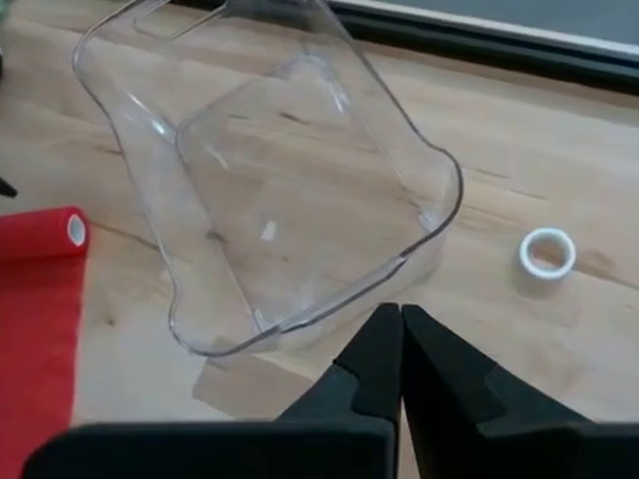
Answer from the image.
For a straight-on approach to the red cloth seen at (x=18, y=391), what lateral and vertical repositioning does the gripper need first?
(1) right 28 cm and up 18 cm
(2) left 28 cm and down 18 cm
(3) left 28 cm and up 18 cm
(4) right 28 cm and down 18 cm
(2)
Looking at this photo, what's the depth of the red cloth?
(1) 16 cm
(2) 56 cm
(3) 36 cm
(4) 24 cm
(3)
